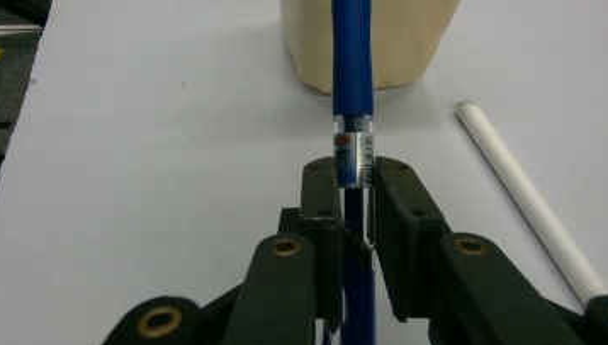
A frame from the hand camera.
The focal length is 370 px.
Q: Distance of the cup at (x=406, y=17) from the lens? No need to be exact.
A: ~17 cm.
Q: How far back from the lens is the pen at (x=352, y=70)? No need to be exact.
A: ~10 cm.
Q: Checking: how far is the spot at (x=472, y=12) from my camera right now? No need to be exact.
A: ~28 cm.
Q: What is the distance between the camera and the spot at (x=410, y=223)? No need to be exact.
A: ~7 cm.
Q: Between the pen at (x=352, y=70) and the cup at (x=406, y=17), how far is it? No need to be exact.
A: ~10 cm.
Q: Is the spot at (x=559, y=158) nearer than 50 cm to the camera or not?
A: Yes.
